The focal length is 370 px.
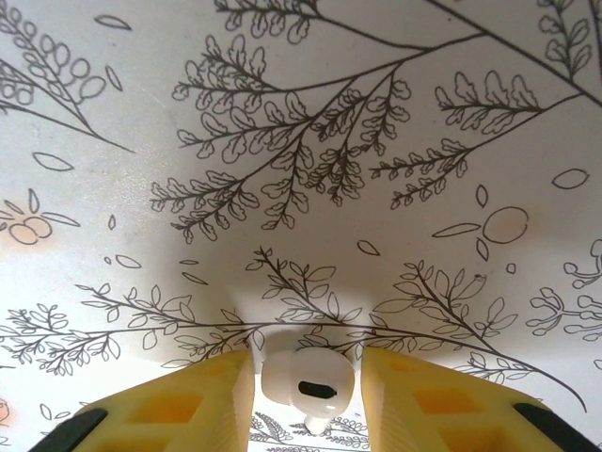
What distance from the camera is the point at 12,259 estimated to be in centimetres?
7.6

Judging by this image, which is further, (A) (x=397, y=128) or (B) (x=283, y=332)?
(B) (x=283, y=332)

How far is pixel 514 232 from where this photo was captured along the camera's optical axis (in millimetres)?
74

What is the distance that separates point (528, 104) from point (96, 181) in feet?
0.253

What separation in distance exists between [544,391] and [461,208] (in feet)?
0.230

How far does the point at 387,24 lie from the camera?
0.179ft

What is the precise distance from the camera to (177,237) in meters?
0.074

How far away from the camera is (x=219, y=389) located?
0.070 meters

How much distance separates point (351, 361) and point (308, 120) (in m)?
0.063

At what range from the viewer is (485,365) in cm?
9.7

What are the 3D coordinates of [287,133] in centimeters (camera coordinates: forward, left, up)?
(6.3, 0.3, 1.6)

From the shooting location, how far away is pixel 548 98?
0.199ft

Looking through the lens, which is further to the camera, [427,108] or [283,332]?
[283,332]

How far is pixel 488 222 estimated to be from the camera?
0.240 ft

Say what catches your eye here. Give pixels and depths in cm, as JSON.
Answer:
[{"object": "white earbud", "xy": [307, 381], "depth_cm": 8.6}]

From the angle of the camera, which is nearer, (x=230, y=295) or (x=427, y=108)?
(x=427, y=108)

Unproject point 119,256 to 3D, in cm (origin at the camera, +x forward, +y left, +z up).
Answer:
(7.6, 3.8, -0.6)

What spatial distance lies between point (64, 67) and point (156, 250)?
0.036 meters
